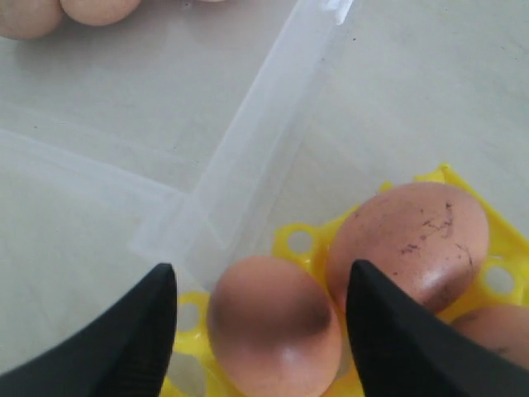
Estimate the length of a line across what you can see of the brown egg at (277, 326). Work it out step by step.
Physical span ≈ 4.3 cm
Edge pixels: (208, 326), (338, 326)
Span in the image = 338 - 208 = 130 px
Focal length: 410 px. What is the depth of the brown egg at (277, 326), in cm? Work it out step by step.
Distance = focal length · physical span / span in the image = 410 · 4.3 / 130 = 13.6 cm
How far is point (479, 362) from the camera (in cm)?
6.8
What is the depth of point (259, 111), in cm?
24.0
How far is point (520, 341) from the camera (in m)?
0.114
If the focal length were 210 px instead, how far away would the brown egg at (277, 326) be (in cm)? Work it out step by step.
Distance = focal length · physical span / span in the image = 210 · 4.3 / 130 = 6.9 cm
